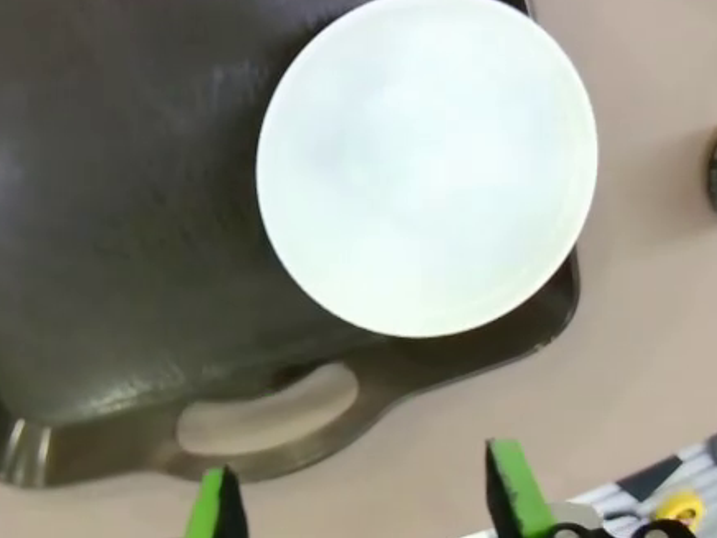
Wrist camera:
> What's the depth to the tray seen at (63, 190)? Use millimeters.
215 millimetres
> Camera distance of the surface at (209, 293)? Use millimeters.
247 millimetres
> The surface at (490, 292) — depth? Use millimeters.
215 millimetres
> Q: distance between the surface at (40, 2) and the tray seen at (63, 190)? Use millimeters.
75 millimetres
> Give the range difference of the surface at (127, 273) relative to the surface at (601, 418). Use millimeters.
-111 millimetres
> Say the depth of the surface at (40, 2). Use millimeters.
184 millimetres
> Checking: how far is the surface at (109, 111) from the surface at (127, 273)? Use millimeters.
69 millimetres
